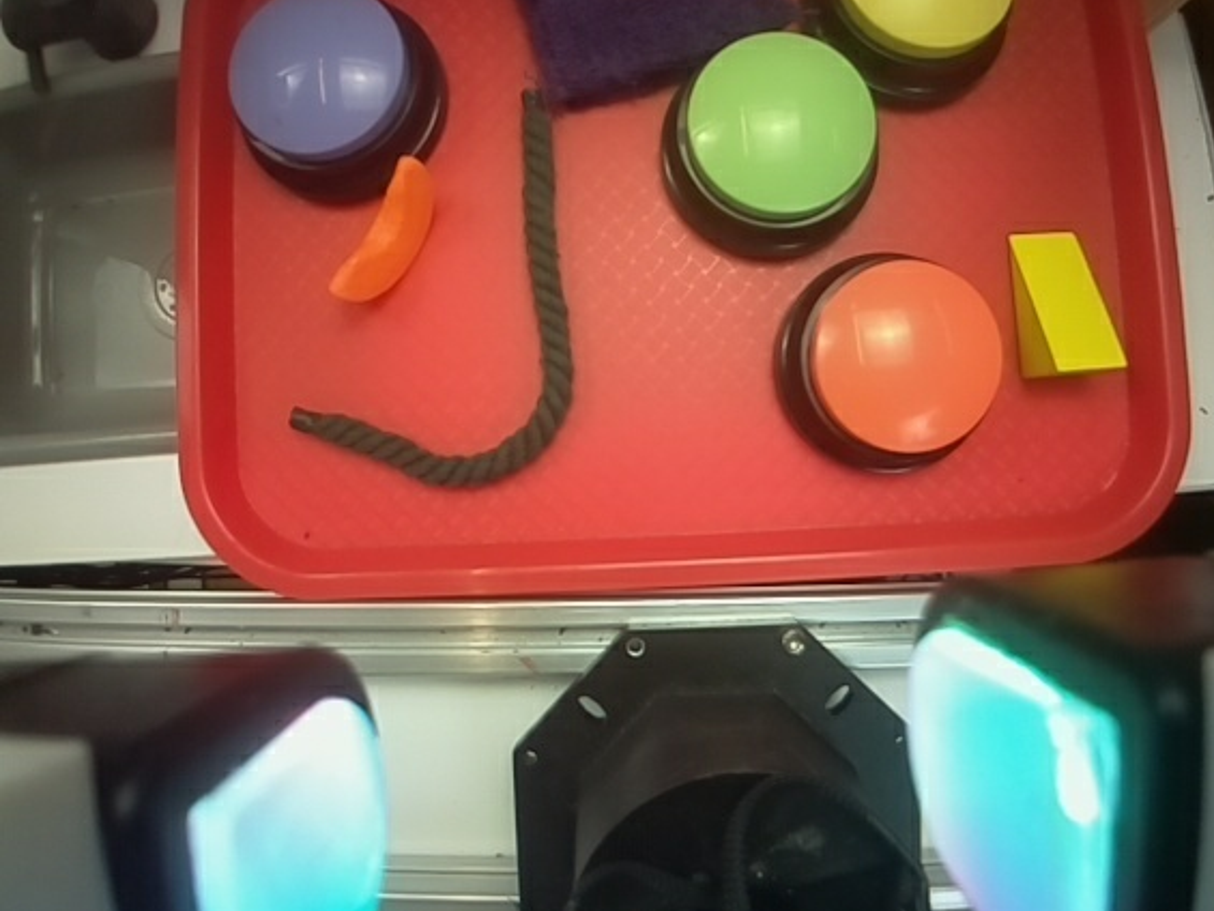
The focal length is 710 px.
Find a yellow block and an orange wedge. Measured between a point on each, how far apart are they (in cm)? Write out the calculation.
Yellow block: pixel (1066, 306), depth ≈ 28.0 cm
Orange wedge: pixel (385, 248), depth ≈ 26.1 cm
Gap across the image ≈ 26.8 cm
Depth gap = 28.0 - 26.1 = 1.9 cm
Total distance = √(gap across the image² + depth gap²) = √(26.8² + 1.9²) = 26.9 cm
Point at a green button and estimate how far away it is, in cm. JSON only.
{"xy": [776, 125], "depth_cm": 25.6}
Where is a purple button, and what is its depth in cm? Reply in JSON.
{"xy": [327, 67], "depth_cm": 24.9}
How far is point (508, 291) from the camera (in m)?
0.283
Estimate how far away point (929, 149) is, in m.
0.292
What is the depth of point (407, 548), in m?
0.277
